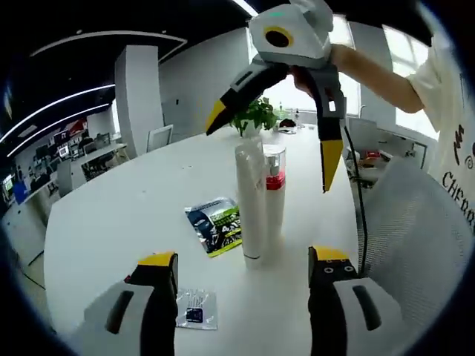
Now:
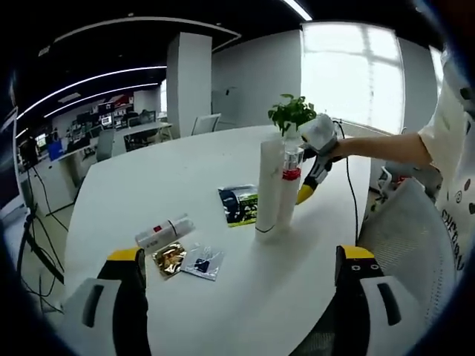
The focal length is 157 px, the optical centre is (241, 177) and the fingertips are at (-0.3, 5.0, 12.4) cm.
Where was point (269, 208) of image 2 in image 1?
[256, 229]
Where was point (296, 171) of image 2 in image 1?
[280, 177]
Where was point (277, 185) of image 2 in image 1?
[262, 198]
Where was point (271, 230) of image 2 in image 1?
[262, 254]
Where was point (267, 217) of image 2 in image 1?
[256, 240]
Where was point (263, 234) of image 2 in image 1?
[254, 261]
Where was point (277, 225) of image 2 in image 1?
[268, 246]
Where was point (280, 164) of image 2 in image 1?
[261, 171]
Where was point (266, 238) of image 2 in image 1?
[258, 265]
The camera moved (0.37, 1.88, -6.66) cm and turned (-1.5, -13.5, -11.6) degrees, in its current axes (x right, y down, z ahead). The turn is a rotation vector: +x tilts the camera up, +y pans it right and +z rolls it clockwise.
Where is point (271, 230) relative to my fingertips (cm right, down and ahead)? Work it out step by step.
In image 1: (262, 254)
Lens distortion: too large to triangulate
Estimated depth ~ 26.7 cm
Right of the camera ~ 5.4 cm
Down from the camera ~ 9.5 cm
Offset = (right, down, depth) - fingertips = (5.4, 9.5, 26.7) - (-0.3, 5.0, 12.4) = (5.7, 4.5, 14.3) cm
Between the fingers? no
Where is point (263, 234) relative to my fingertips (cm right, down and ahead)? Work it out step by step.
In image 1: (254, 261)
Lens distortion: too large to triangulate
Estimated depth ~ 26.2 cm
Right of the camera ~ 3.9 cm
Down from the camera ~ 10.1 cm
Offset = (right, down, depth) - fingertips = (3.9, 10.1, 26.2) - (-0.3, 5.0, 12.4) = (4.2, 5.1, 13.8) cm
Between the fingers? no
